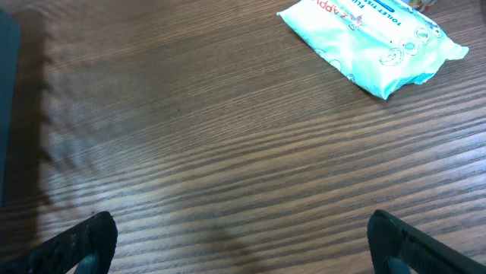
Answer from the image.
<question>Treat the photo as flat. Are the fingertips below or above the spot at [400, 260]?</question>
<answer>The fingertips appear above the spot at [400, 260] in the photo.</answer>
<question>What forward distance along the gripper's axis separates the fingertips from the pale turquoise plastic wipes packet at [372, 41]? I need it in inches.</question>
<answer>4.7 in or so.</answer>
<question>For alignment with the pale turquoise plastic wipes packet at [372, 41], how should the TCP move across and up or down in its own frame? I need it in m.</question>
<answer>Go 0.094 m right and 0.057 m up.</answer>
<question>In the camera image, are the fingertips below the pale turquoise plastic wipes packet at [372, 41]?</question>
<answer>Yes.</answer>
